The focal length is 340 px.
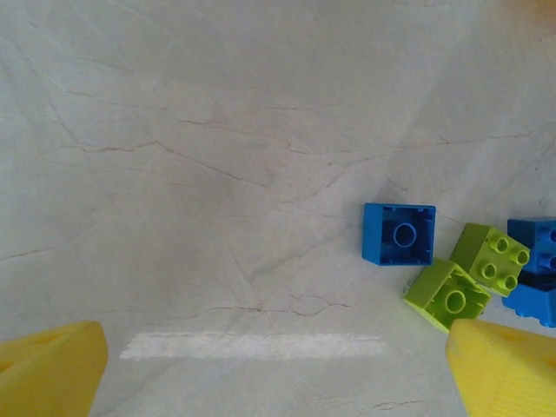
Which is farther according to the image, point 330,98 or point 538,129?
point 538,129

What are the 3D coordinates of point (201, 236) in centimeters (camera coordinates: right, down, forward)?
(-3.7, 1.4, 17.8)

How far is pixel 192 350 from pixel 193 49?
156 mm

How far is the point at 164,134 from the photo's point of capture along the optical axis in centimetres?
17.2

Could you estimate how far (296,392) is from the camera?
7.61 inches

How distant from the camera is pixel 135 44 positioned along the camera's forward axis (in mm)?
166

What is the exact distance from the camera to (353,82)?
0.622 ft

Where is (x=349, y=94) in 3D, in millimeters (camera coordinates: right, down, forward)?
(43, -64, 190)

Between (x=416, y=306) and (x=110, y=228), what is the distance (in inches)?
6.60

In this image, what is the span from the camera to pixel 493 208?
0.212m

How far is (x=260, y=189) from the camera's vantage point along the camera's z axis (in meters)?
0.183

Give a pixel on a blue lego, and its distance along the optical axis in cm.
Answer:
(399, 233), 18.1 cm

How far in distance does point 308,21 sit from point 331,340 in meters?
0.178

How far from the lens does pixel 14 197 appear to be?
0.160 meters

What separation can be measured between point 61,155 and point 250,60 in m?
0.105

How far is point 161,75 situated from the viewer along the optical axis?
6.68 inches

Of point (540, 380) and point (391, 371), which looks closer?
point (540, 380)
